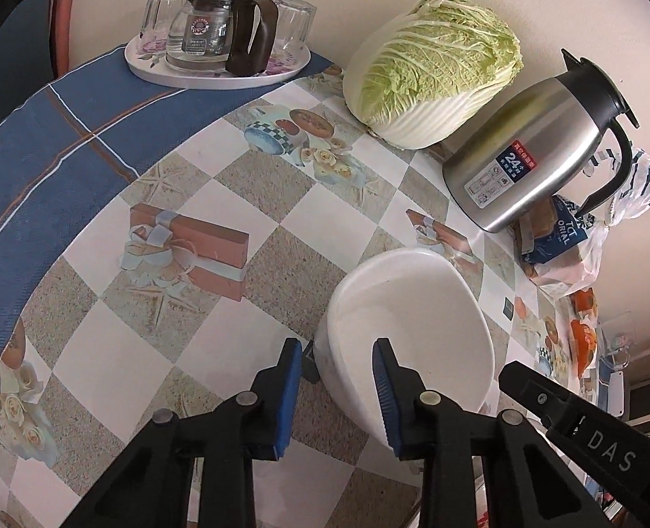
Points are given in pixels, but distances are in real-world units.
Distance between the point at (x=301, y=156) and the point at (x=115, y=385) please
About 23 centimeters apart.

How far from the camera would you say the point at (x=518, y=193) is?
Its depth is about 26 centimeters.

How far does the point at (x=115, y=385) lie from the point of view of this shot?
Depth: 12 centimeters.

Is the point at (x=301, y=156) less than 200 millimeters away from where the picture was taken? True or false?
False.

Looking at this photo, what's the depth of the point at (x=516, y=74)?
It's 19 centimeters away.

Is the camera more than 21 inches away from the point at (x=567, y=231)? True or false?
False.

